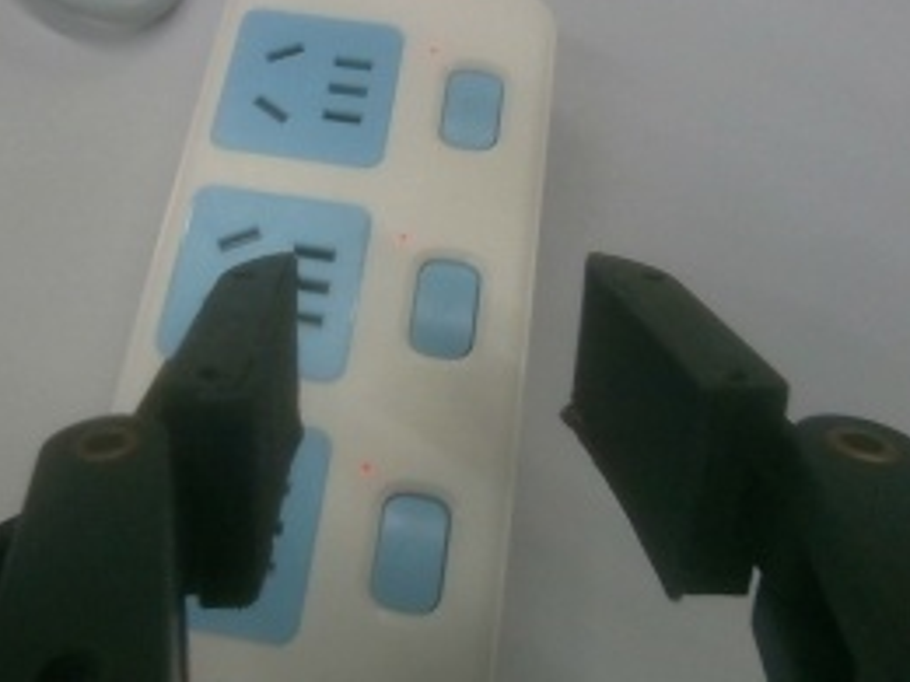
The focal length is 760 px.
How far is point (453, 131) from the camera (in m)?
0.150
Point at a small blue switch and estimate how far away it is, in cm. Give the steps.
Position in the image: (407, 578)
Opposite edges: (403, 609), (420, 498)
Span in the image = sqrt((420 - 403)**2 + (609 - 498)**2) = 112 px
True span ~ 1.7 cm
Depth = focal length * true span / span in the image = 760 * 1.7 / 112 = 11.5 cm
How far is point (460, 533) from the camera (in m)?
0.124
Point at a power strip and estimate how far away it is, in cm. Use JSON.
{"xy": [362, 166], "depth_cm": 14.7}
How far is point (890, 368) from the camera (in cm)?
16.4
